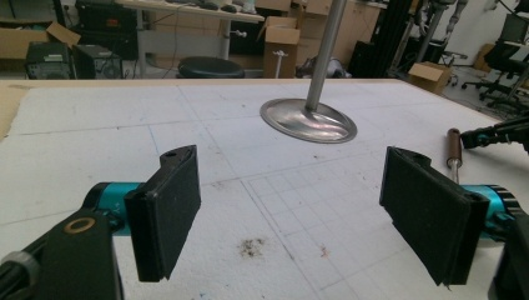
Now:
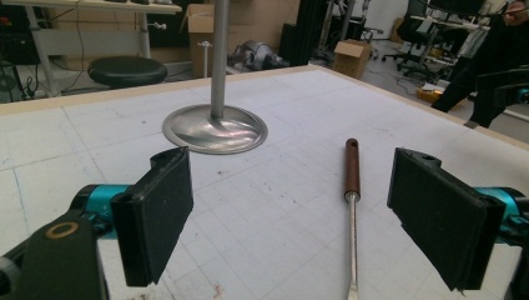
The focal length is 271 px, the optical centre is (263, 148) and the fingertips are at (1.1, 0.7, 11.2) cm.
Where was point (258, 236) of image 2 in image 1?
[358, 216]
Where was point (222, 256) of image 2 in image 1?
[325, 225]
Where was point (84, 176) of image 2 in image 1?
[200, 140]
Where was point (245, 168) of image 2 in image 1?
[338, 157]
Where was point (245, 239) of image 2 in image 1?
[345, 215]
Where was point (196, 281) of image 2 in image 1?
[304, 240]
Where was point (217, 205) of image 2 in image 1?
[316, 183]
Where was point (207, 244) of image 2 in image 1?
[310, 212]
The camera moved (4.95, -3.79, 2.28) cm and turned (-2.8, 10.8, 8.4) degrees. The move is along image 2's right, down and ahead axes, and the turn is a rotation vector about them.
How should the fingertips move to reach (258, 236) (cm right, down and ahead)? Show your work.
Match in image 1: (358, 216)
Lens distortion: small
Corrected for the turn = (358, 216) rotated by (2.8, -10.8, -8.4) degrees = (310, 189)
Disparity in x = 310 - 258 = 52 px
Pixels from centre = 310 - 263 = 47 px
Depth = (focal length * move right - pixels from centre * move ahead) / disparity = (271 * 4.95 - 47 * 2.28) / 52 = (1341.45 - 107.16) / 52 = 1234.29 / 52 = 23.7 cm
Right of the camera = (x - centre x) * depth / focal length = (258 - 263) * 23.7 / 271 = -0.4 cm
Down from the camera = (y - centre y) * depth / focal length = (236 - 148) * 23.7 / 271 = 7.7 cm
Offset = (right, down, depth) - fingertips = (-0.4, 7.7, 23.7) - (1.1, 0.7, 11.2) = (-1.5, 7.0, 12.5) cm
Would closing now pinch that exact spot? no
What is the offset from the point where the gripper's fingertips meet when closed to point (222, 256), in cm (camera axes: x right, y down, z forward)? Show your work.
Match in image 1: (325, 225)
Lens distortion: small
Corrected for the turn = (325, 225) rotated by (2.8, -10.8, -8.4) degrees = (282, 203)
Disparity in x = 282 - 222 = 60 px
Pixels from centre = 282 - 263 = 19 px
Depth = (focal length * move right - pixels from centre * move ahead) / disparity = (271 * 4.95 - 19 * 2.28) / 60 = (1341.45 - 43.32) / 60 = 1298.13 / 60 = 21.6 cm
Right of the camera = (x - centre x) * depth / focal length = (222 - 263) * 21.6 / 271 = -3.3 cm
Down from the camera = (y - centre y) * depth / focal length = (256 - 148) * 21.6 / 271 = 8.6 cm
Offset = (right, down, depth) - fingertips = (-3.3, 8.6, 21.6) - (1.1, 0.7, 11.2) = (-4.4, 7.9, 10.4) cm
Would closing now pinch that exact spot? no
